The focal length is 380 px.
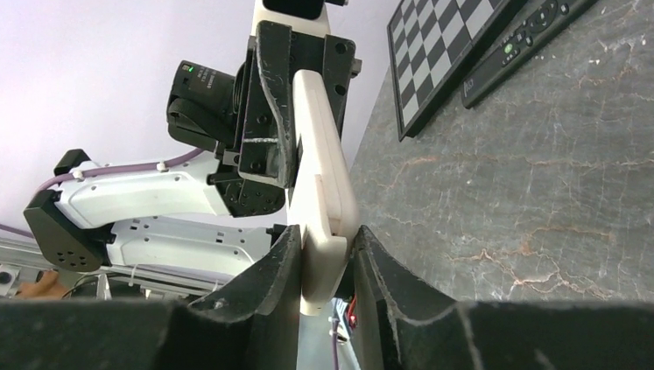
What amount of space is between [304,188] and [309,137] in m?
0.025

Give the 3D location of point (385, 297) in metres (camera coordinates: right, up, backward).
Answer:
(0.012, -0.023, -0.077)

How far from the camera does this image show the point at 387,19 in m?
0.741

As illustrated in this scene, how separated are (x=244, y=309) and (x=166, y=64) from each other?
0.732m

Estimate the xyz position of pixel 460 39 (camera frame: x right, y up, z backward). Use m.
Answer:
(0.156, 0.170, -0.439)

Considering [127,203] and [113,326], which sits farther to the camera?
[127,203]

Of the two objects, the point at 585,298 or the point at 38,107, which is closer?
the point at 585,298

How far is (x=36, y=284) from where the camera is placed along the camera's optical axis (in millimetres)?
767

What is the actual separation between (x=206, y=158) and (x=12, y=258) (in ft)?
2.044

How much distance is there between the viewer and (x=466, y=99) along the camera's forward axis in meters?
0.409

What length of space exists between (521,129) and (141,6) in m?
0.655

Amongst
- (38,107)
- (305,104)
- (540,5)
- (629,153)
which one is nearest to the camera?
(305,104)

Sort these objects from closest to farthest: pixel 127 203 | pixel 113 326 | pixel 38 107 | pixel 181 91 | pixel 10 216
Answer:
pixel 113 326 → pixel 181 91 → pixel 127 203 → pixel 38 107 → pixel 10 216

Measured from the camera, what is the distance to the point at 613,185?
24.4cm

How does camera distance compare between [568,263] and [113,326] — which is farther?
[568,263]

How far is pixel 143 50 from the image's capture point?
68.9cm

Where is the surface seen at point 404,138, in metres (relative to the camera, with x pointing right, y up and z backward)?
(0.115, 0.068, -0.558)

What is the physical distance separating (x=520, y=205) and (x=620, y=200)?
0.267 feet

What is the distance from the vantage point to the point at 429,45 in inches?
20.33

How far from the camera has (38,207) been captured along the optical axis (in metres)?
0.383

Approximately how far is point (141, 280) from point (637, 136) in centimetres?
81.4

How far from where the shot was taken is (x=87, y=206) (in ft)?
1.324

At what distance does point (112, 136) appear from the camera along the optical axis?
723 millimetres
